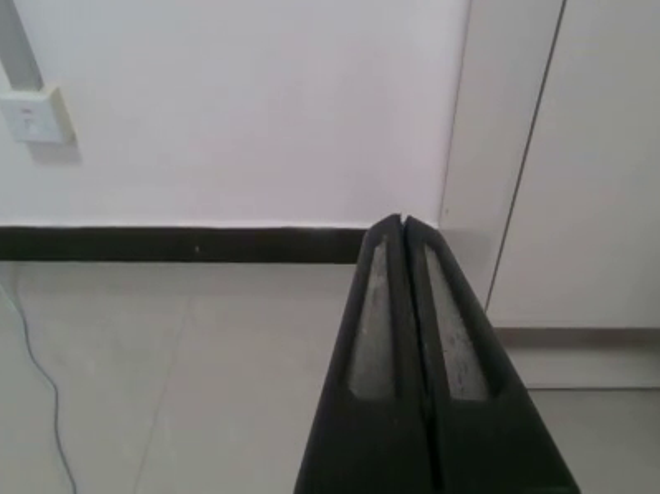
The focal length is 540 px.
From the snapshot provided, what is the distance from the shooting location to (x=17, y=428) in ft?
2.46

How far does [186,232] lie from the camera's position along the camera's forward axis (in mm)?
929

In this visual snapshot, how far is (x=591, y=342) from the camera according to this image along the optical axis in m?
0.82

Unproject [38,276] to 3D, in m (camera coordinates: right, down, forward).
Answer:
(-0.497, 0.052, 0.942)

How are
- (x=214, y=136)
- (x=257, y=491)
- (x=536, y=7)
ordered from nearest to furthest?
(x=536, y=7) < (x=257, y=491) < (x=214, y=136)

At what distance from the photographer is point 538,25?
1.507 feet

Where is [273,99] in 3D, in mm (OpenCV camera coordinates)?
(-83, -215, 799)

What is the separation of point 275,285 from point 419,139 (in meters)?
0.34

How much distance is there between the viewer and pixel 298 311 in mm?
900

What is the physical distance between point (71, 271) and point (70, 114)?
0.28 m

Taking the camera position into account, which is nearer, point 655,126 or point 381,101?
point 655,126

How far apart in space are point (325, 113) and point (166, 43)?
0.777 ft

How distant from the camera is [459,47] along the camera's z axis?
74.9cm

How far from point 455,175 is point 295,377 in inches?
15.07

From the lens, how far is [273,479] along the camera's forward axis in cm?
70.2

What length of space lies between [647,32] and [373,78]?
39.2 centimetres

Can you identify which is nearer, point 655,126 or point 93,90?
point 655,126

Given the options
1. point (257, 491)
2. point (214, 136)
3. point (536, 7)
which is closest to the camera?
point (536, 7)

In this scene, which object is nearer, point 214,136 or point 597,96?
point 597,96

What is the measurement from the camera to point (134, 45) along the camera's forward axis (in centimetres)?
75.2

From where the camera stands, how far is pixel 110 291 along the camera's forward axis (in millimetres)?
922

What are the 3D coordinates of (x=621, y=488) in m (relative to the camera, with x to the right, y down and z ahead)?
(0.392, 0.326, 0.697)

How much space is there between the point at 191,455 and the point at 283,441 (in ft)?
0.41
